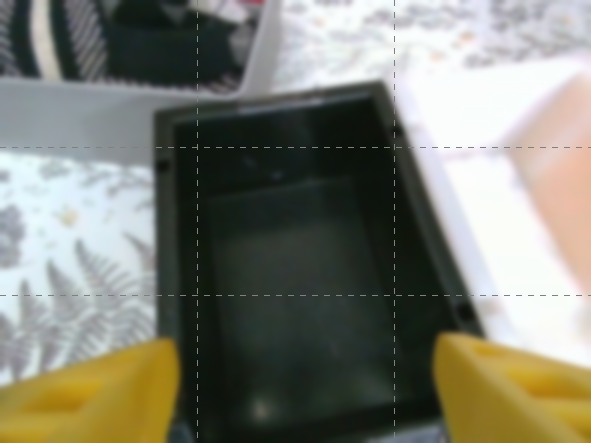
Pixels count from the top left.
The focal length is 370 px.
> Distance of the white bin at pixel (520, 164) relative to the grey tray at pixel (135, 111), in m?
0.253 m
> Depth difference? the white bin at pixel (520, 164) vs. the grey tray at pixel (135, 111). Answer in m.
0.055 m
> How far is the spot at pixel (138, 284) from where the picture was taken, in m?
0.223 m
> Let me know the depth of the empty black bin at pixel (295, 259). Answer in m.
0.227 m
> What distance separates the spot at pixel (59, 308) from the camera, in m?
0.217 m
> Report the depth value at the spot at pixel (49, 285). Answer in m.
0.223 m
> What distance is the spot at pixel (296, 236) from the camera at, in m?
0.234 m
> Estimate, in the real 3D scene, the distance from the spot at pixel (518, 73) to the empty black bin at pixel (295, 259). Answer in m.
0.162 m
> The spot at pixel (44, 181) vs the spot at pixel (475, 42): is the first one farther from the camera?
no
